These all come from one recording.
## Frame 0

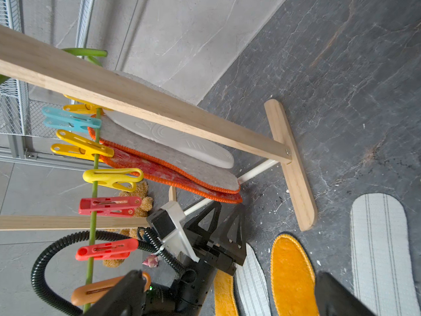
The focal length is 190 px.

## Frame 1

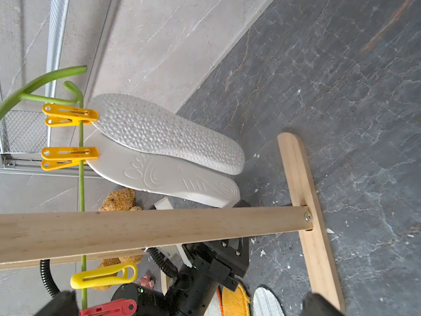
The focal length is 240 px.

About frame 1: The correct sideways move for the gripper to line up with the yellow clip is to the left.
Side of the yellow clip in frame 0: left.
